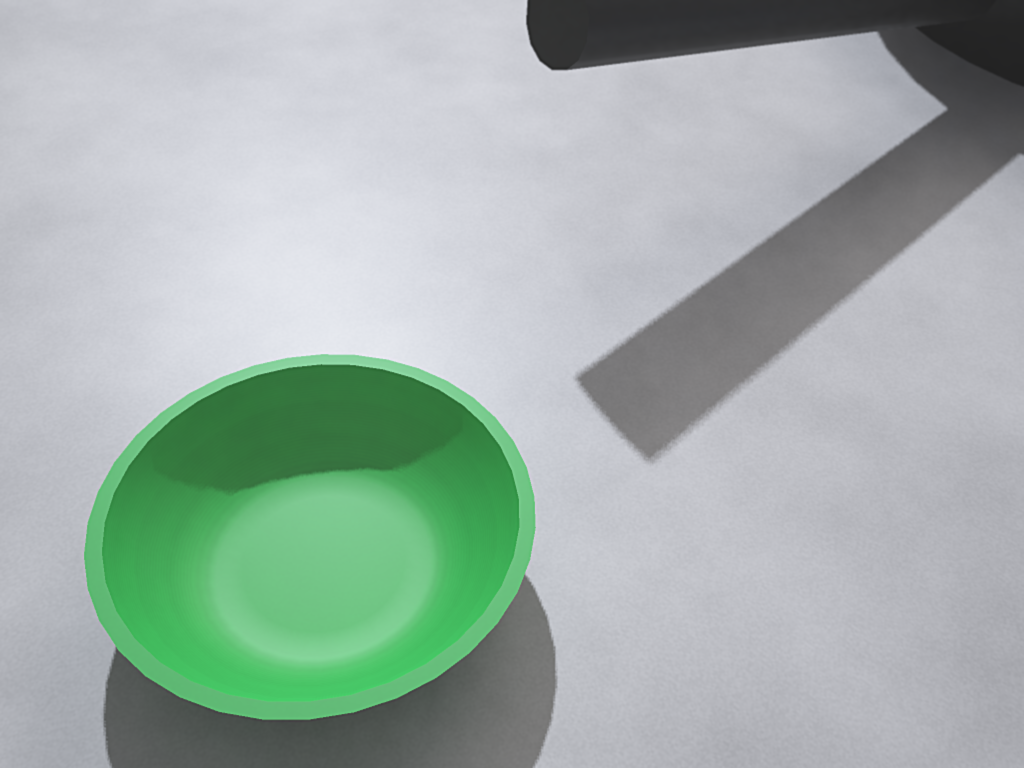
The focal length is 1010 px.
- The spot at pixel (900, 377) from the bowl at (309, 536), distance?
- roughly 0.145 m
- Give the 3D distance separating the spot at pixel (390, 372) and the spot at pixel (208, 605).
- roughly 0.058 m
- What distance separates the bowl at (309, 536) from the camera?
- roughly 0.201 m
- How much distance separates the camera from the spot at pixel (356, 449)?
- roughly 0.214 m
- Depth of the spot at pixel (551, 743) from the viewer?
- roughly 0.178 m
